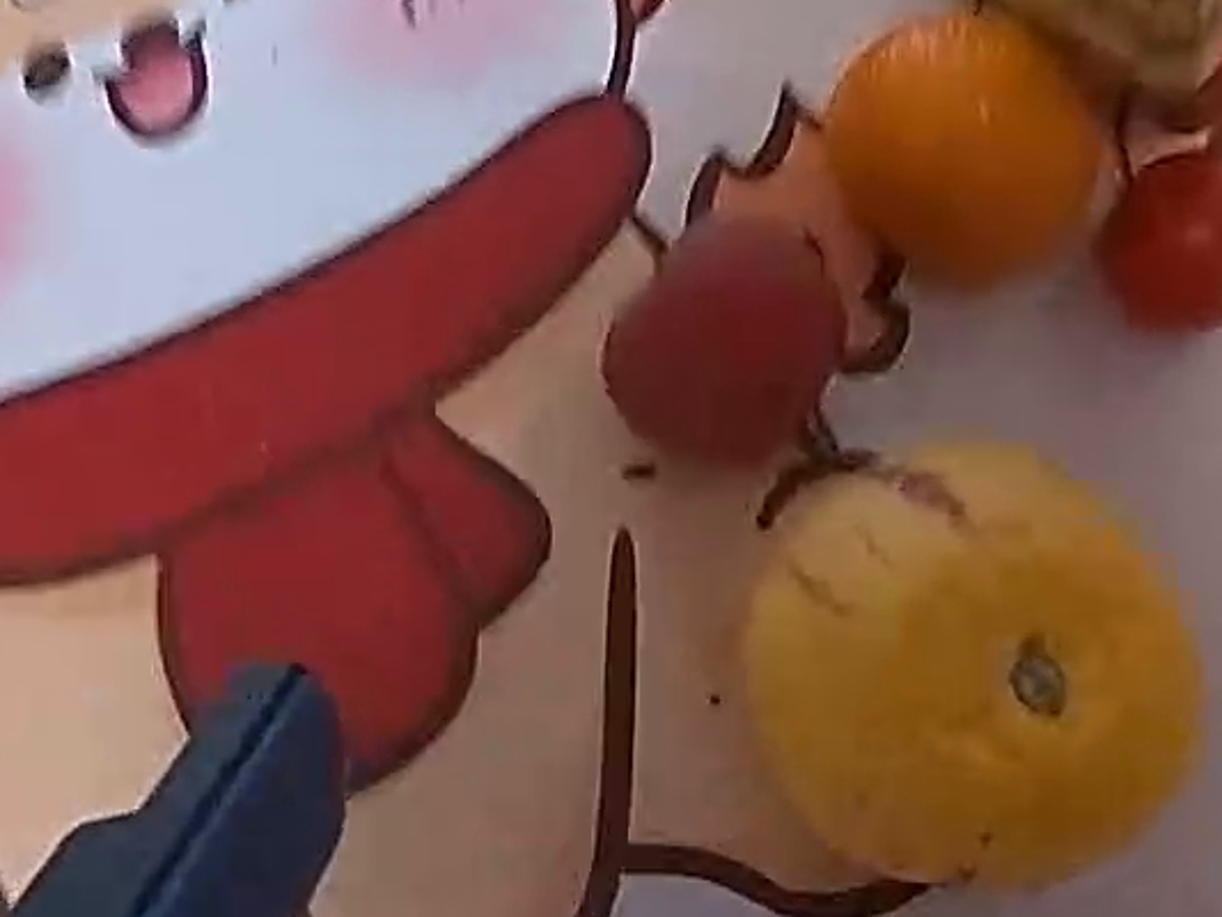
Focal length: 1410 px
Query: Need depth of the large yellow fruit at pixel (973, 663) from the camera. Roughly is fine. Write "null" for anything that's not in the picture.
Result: Approx. 144mm.
